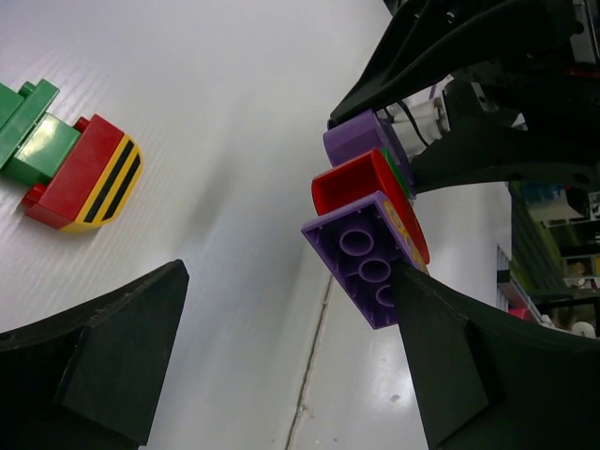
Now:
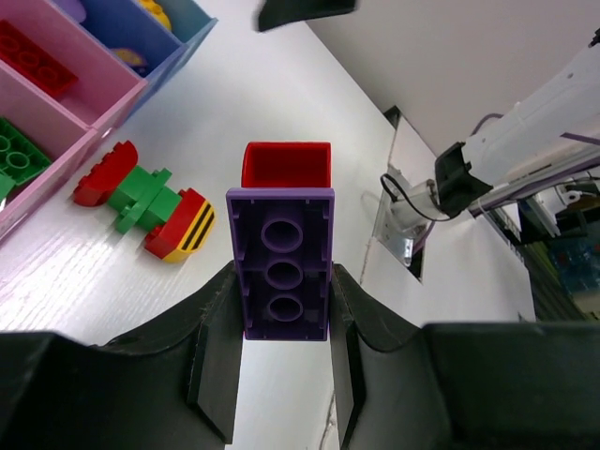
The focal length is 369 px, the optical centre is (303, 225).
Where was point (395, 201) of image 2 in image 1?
[392, 121]
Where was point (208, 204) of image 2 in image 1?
[129, 142]
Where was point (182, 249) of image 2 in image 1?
[85, 222]
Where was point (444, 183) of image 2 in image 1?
[459, 107]
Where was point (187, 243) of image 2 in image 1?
[95, 210]
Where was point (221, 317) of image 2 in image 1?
on the gripper
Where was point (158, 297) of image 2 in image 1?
[56, 290]
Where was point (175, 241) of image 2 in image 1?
[73, 209]
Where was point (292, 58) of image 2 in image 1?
out of view
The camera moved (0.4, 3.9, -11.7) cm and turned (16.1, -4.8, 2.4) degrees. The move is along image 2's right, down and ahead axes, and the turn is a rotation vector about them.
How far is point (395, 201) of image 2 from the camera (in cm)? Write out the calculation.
Same point in image 1: (392, 121)
Lens distortion: small
Without the rotation = (392, 121) rotated by (-16.1, 4.8, -2.4) degrees = (419, 222)
Disparity in x = 419 - 395 = 24 px
Pixels from centre = 419 - 303 = 116 px
Depth = (focal length * move right - pixels from centre * move ahead) / disparity = (369 * 0.4 - 116 * (-11.7)) / 24 = (147.6 - (-1357.2)) / 24 = 1504.8 / 24 = 62.7 cm
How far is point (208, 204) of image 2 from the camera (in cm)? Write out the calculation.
Same point in image 1: (129, 142)
Lens distortion: small
Without the rotation = (129, 142) rotated by (-16.1, 4.8, -2.4) degrees = (168, 254)
Disparity in y = 254 - 204 = 50 px
Pixels from centre = 254 - 225 = 29 px
Depth = (focal length * move down - pixels from centre * move ahead) / disparity = (369 * 3.9 - 29 * (-11.7)) / 50 = (1439.1 - (-339.3)) / 50 = 1778.4 / 50 = 35.6 cm
